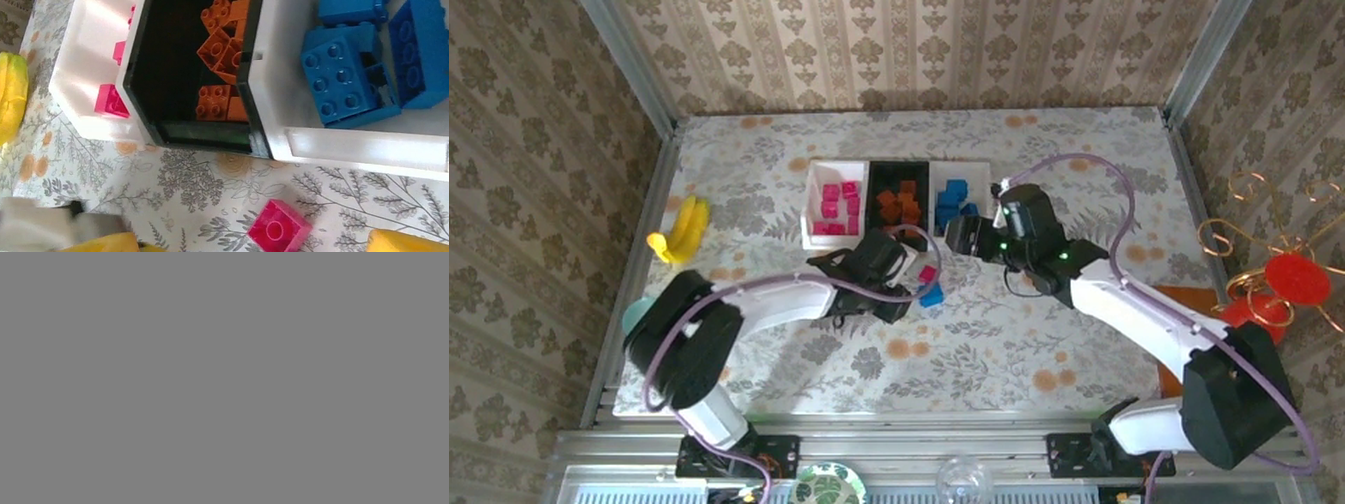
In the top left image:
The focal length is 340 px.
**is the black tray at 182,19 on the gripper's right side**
Nope.

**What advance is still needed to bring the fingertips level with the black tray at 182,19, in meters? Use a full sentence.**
For the fingertips to be even with the black tray at 182,19, the arm must advance 0.253 m.

